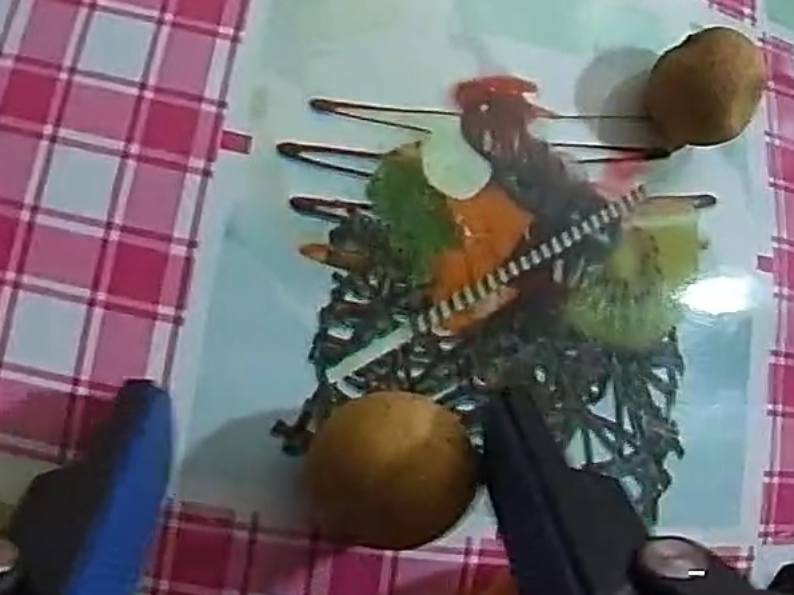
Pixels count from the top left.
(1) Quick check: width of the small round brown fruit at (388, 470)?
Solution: 2.6 cm
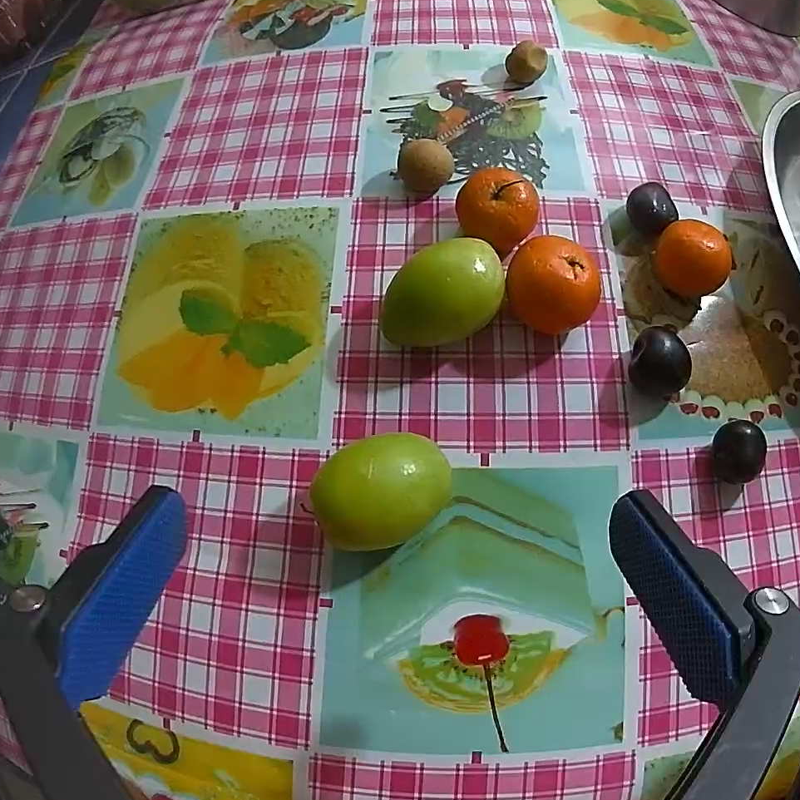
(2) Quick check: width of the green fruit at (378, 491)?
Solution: 4.8 cm
